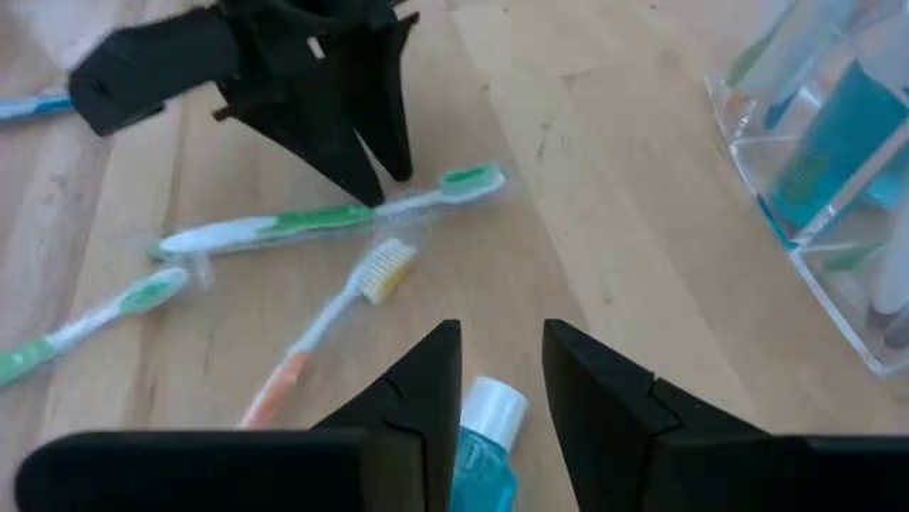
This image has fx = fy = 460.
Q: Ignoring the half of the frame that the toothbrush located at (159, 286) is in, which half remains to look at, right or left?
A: right
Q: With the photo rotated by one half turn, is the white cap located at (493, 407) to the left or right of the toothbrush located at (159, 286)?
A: left
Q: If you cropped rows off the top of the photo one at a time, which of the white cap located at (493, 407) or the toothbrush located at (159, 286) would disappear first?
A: the toothbrush
